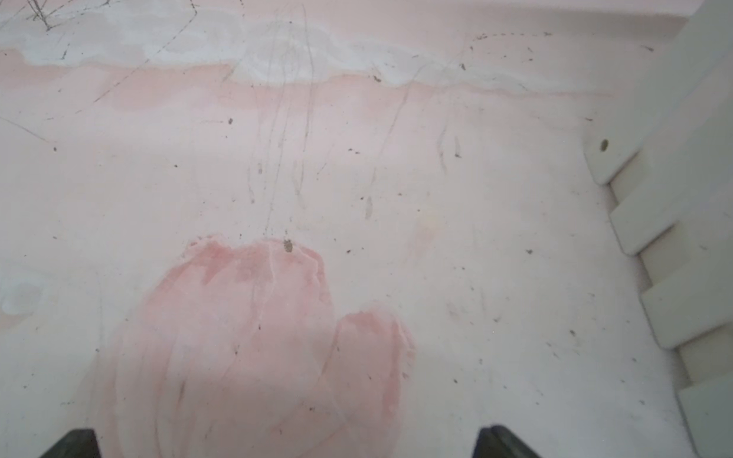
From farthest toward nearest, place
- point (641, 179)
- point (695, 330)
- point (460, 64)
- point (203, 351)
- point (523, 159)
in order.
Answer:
point (460, 64) > point (523, 159) > point (641, 179) > point (695, 330) > point (203, 351)

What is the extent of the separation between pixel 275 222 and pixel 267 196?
0.01m

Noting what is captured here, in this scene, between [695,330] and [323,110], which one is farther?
[323,110]

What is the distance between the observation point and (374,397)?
0.488 feet

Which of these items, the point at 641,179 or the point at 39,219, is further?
the point at 641,179

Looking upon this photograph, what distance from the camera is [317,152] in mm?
212

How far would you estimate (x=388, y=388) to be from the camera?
152 millimetres

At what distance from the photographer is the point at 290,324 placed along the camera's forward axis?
15.8 centimetres

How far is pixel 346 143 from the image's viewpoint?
21.8 cm

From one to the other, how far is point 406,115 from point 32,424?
0.22 metres

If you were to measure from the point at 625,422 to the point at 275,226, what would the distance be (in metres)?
0.15

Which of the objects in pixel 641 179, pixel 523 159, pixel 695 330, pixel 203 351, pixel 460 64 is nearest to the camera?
pixel 203 351

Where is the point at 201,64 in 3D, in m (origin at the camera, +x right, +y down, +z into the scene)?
(-0.107, -0.100, 0.240)

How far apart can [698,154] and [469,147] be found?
0.09 metres

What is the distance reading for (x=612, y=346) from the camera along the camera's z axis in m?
0.18

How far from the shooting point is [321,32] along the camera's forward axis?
0.27m

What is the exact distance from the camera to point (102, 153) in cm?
18.9

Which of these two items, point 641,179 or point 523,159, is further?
point 523,159

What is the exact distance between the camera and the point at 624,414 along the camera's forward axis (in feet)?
0.54

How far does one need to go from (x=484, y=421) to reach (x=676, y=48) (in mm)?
158

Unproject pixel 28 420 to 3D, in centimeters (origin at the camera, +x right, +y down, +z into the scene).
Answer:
(-12.0, 6.4, 12.1)

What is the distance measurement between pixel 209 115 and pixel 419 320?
0.15 meters

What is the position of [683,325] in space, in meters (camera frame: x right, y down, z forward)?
(0.113, 0.033, 0.173)
